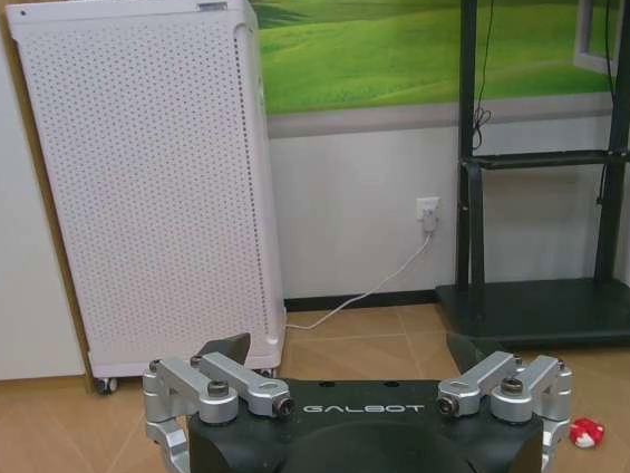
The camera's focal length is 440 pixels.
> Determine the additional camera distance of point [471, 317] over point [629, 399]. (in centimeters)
31
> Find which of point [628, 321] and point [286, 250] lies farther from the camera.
point [286, 250]
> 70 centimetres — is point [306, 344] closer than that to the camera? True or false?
False
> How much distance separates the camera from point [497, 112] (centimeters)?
155
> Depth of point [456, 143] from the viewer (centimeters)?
158
